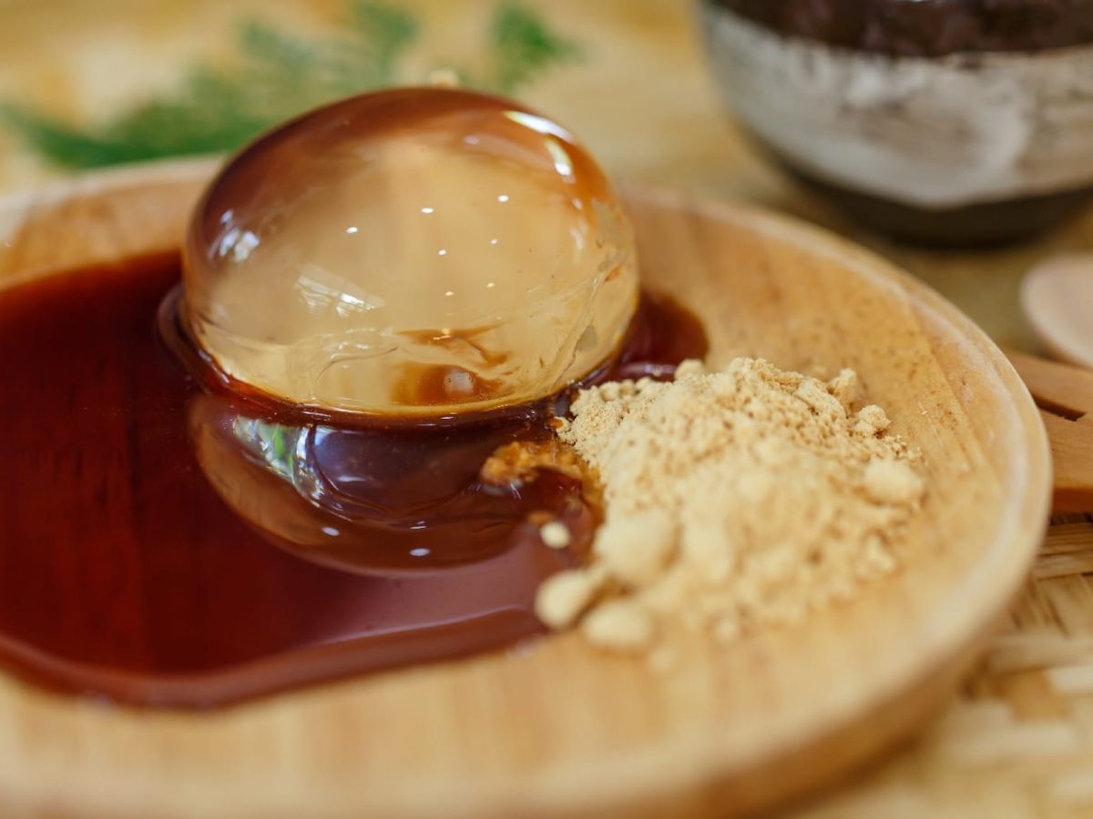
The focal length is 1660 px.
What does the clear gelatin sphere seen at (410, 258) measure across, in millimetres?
59 millimetres
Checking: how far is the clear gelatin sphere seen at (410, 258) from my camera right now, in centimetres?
21.3 centimetres
